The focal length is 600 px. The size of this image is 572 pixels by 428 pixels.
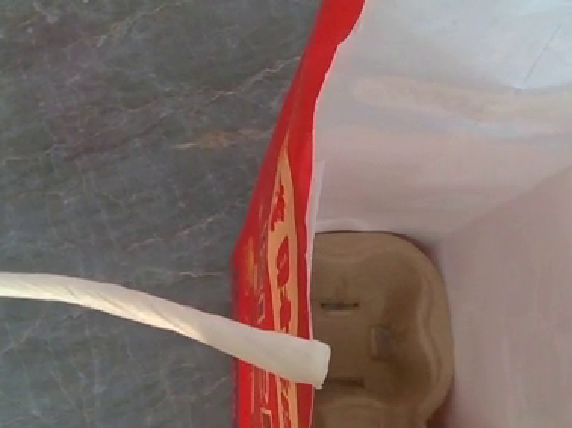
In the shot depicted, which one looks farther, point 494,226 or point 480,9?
point 494,226

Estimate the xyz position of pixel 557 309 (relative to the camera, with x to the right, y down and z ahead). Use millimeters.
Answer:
(92, 32, 195)

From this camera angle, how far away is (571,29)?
13.8 cm

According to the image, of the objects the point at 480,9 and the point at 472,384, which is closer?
the point at 480,9

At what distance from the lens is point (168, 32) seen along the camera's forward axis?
38.9 centimetres

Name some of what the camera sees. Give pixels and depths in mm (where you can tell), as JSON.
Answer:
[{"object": "brown pulp cup carrier", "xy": [379, 356], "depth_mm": 277}, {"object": "white twisted paper handle", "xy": [59, 289]}]

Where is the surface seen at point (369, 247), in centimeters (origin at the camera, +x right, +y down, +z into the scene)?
(3.9, 1.6, 27.7)

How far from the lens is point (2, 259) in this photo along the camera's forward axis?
1.106 feet

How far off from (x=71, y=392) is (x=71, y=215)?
0.330 feet

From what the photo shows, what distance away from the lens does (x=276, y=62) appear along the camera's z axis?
1.291 feet

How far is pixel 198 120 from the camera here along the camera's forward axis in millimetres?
376

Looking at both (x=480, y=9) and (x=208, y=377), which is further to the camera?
(x=208, y=377)

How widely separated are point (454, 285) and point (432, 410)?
58 mm

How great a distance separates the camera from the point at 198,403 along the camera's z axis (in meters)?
0.330

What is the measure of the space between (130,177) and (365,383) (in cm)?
18.5

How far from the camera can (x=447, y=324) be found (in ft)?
0.863

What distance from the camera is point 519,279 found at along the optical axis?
215 millimetres

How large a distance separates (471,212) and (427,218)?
0.021 meters
